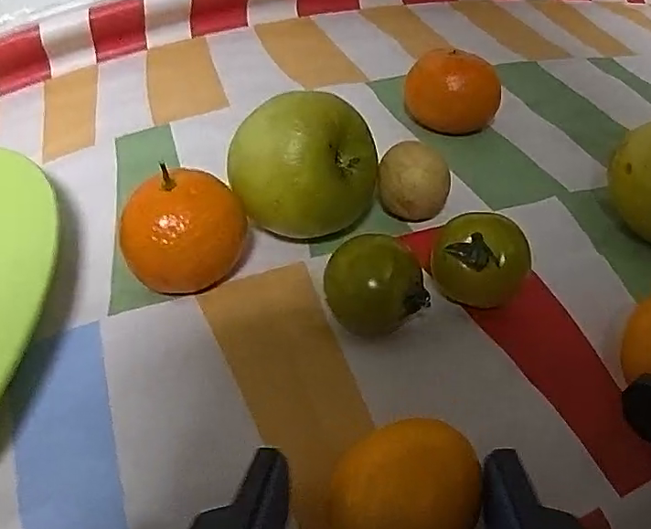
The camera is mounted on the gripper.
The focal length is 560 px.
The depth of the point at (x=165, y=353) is 16.0 centimeters.
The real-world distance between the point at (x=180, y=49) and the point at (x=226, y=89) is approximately 7.5 centimeters.
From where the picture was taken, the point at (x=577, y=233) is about 19.1 centimeters away.
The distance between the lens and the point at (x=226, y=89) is 27.8 centimeters.
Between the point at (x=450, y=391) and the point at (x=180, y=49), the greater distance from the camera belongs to the point at (x=180, y=49).
